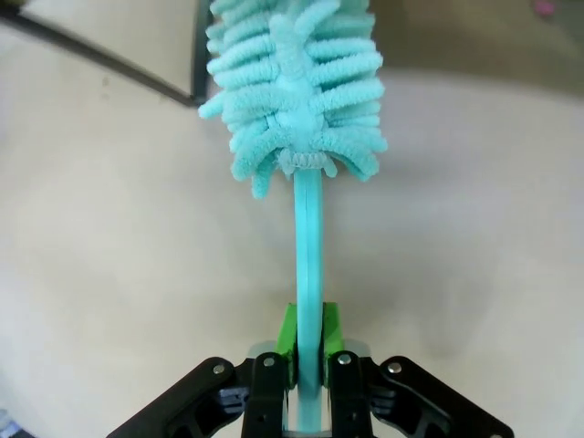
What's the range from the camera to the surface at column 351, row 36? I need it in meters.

Approximately 0.10 meters.

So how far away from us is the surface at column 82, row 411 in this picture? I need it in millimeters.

Approximately 266 millimeters.

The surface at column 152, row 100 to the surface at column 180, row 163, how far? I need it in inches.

Approximately 2 inches.

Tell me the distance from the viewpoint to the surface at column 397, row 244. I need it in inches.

Approximately 8 inches.

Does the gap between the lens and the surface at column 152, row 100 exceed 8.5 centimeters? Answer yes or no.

Yes.

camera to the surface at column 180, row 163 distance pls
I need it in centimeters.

Approximately 21 centimeters.

